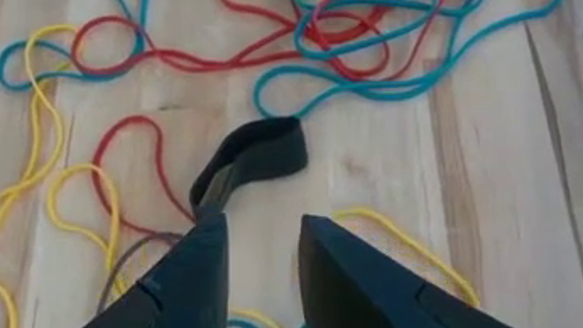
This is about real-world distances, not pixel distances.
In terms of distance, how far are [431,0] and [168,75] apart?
12.5 centimetres

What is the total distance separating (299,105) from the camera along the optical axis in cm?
24.7

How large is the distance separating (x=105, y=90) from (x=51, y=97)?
3.0cm

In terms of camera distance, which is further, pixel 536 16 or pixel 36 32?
pixel 36 32

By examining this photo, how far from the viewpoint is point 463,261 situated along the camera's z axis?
0.216 meters

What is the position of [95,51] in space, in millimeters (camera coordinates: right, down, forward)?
(-101, -58, 271)

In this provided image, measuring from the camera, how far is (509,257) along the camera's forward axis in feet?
0.706

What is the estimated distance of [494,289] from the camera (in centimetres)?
21.2

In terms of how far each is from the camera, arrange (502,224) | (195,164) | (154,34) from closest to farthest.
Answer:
1. (502,224)
2. (195,164)
3. (154,34)

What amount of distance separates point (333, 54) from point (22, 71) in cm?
16.1

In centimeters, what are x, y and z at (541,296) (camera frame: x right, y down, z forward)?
(8.8, 4.7, 20.9)

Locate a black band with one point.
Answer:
(249,164)

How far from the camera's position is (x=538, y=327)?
0.206m

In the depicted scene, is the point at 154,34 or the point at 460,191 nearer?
the point at 460,191

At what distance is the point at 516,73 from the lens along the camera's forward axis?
24.0 cm

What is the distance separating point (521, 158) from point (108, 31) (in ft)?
0.658

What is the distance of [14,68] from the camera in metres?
0.274

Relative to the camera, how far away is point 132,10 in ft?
0.910
